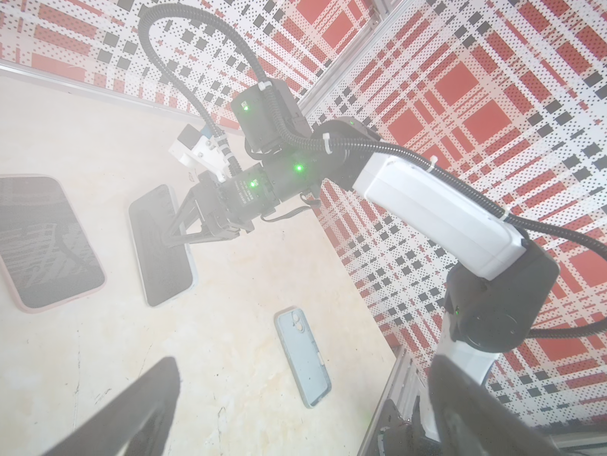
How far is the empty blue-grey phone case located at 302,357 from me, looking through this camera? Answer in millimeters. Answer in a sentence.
In camera coordinates, the empty blue-grey phone case located at 302,357 has a depth of 463 millimetres.
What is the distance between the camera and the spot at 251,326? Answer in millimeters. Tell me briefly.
The depth at the spot at 251,326 is 428 millimetres.
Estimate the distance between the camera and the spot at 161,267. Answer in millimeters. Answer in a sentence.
The distance between the lens and the spot at 161,267 is 344 millimetres.
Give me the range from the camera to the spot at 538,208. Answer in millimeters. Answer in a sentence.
The z-distance from the camera to the spot at 538,208 is 566 millimetres.
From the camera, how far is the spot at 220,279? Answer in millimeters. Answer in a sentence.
The picture puts the spot at 220,279 at a depth of 431 millimetres.
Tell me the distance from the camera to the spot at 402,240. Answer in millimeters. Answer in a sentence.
The z-distance from the camera to the spot at 402,240 is 724 millimetres.
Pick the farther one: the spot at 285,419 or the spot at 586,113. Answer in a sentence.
As for the spot at 285,419 and the spot at 586,113, the farther away is the spot at 586,113.
